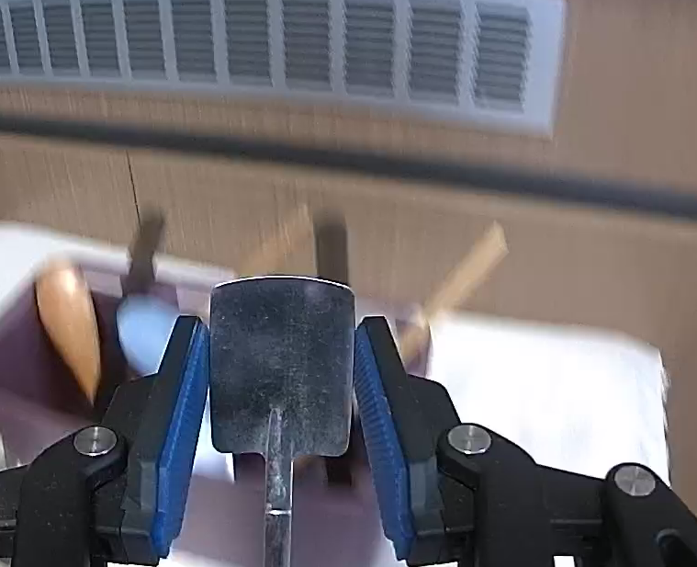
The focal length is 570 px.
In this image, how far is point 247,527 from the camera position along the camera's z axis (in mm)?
201

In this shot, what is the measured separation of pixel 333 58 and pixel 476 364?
20.6cm

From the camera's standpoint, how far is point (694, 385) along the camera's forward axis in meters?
0.38

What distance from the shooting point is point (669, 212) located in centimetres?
31.8

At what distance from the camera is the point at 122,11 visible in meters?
0.31

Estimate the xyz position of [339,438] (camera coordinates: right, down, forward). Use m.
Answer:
(-0.001, 0.034, 0.120)

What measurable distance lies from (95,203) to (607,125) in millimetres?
376

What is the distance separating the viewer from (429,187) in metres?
0.35

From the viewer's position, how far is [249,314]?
0.391ft

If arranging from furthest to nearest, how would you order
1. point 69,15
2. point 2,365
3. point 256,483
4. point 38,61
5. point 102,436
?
point 38,61
point 69,15
point 2,365
point 256,483
point 102,436

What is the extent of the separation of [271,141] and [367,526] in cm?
24.8

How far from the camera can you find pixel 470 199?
342mm

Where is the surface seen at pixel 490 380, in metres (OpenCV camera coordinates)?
(0.088, 0.062, 0.341)

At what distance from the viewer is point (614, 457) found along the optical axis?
284mm

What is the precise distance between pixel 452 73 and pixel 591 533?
10.54 inches

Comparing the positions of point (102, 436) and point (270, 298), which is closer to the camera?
point (102, 436)

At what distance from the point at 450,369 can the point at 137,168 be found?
10.31 inches

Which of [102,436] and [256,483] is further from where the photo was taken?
[256,483]

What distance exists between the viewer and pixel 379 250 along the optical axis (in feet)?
1.24

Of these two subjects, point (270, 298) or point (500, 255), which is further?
point (500, 255)

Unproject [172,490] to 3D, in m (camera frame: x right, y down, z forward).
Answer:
(-0.026, 0.033, 0.080)

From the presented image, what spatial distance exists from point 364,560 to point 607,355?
0.716 feet

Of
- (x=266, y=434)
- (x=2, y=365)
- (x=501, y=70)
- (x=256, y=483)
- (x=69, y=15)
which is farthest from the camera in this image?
(x=69, y=15)
